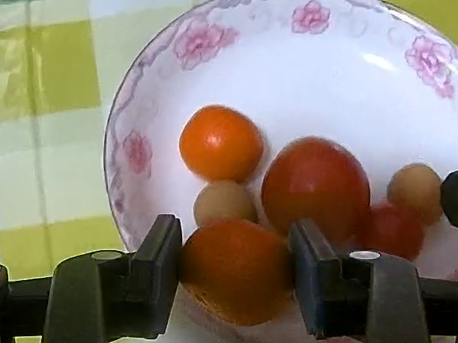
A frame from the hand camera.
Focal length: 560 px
Query: Sweeping a vertical line from the image's left edge toward its right, would it reach the red tomato at (x=392, y=229) before the small orange at (x=222, y=144)?
Result: no
Query: If you reflected this image in a mirror held along its side edge, would the reflection show the small orange at (x=222, y=144) to the left or right of the red tomato at (x=392, y=229)?
Result: right
Query: With a dark bar growing down from the image's top, would the small orange at (x=222, y=144) stay uncovered longer than the red tomato at (x=392, y=229)?
Result: no
